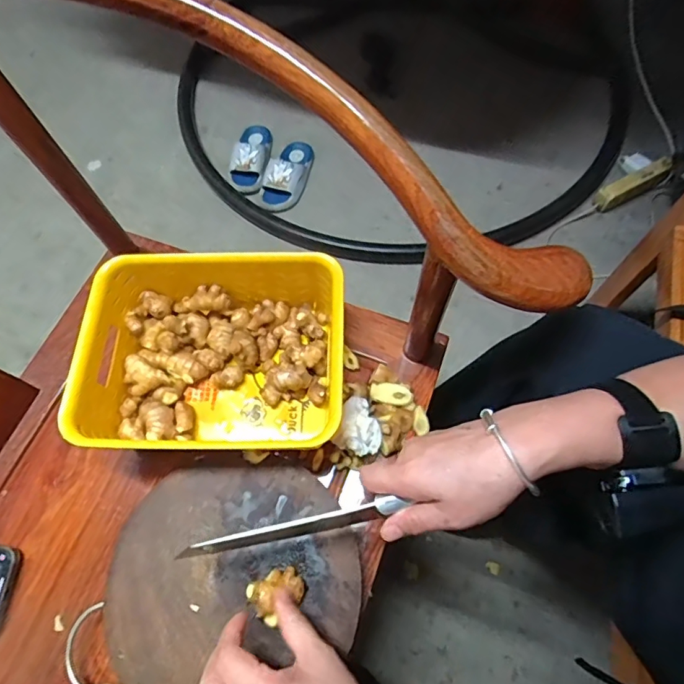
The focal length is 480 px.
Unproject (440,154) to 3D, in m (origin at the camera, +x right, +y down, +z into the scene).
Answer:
(0.236, -0.454, 1.144)

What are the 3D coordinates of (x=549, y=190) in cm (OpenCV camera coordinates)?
(51.0, -37.5, 118.3)

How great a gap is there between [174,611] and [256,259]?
1.107ft

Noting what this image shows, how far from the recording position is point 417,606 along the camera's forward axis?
80.9 cm

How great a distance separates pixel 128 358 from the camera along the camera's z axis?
512mm

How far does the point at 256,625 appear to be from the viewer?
420 millimetres

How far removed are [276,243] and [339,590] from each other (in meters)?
0.83

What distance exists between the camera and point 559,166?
3.923ft

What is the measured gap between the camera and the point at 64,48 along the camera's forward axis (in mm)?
1170

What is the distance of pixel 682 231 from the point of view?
64.6 centimetres

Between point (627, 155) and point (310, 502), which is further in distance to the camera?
point (627, 155)

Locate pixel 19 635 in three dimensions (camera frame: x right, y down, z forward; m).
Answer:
(-0.305, 0.277, 0.456)

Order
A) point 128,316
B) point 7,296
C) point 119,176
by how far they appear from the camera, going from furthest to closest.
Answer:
1. point 119,176
2. point 7,296
3. point 128,316

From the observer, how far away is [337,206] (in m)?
1.16

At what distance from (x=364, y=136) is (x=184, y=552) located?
38.9 cm

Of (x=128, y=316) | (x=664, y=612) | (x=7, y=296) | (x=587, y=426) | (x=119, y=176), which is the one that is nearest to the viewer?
(x=587, y=426)

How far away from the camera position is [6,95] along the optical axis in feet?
1.28

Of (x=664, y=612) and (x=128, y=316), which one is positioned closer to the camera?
(x=664, y=612)

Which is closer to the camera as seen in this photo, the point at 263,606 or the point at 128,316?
the point at 263,606

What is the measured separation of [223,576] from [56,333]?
0.36m

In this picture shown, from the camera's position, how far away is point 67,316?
0.59m

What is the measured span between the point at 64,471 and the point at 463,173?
40.29 inches

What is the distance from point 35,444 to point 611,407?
0.56m
